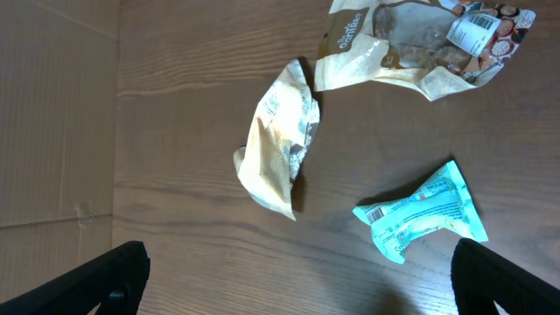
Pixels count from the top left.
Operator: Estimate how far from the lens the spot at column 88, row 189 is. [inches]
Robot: 22.8 in
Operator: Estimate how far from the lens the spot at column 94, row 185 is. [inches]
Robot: 23.1 in
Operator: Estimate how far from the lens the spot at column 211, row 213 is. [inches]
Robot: 19.2 in
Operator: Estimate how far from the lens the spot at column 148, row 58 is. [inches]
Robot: 22.7 in
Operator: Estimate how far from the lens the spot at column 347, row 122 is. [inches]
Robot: 15.1 in
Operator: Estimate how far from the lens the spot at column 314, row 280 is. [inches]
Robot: 15.7 in
